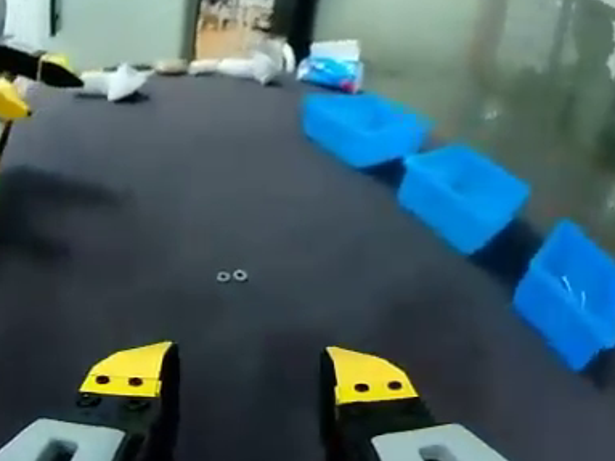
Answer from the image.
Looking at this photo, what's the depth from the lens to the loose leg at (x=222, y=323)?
not in view
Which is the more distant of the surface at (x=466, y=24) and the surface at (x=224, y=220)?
the surface at (x=466, y=24)
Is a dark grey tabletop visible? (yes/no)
yes
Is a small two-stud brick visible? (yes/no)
no
